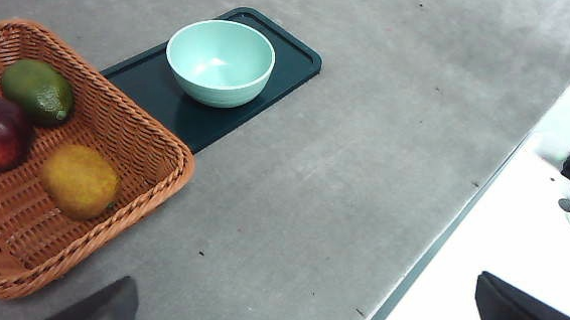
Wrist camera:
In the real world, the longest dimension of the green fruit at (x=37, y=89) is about 76 mm.
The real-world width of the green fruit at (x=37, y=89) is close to 49 mm.
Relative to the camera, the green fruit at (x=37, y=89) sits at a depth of 447 mm.
